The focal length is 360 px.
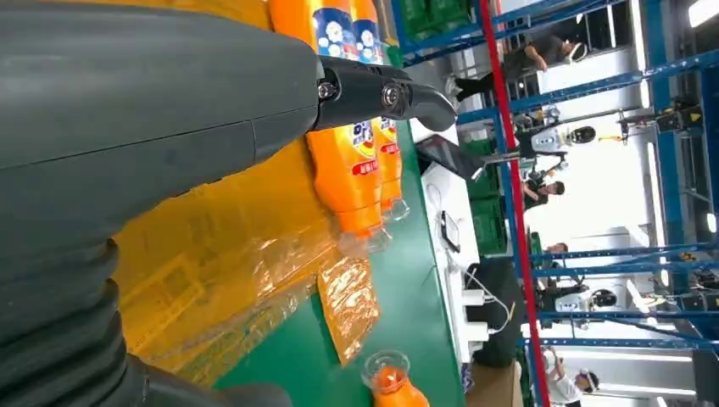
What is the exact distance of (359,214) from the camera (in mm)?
417

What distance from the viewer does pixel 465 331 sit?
91.1cm

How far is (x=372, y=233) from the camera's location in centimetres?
42.8

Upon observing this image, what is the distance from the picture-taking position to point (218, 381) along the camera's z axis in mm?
285

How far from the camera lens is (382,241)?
43.1cm
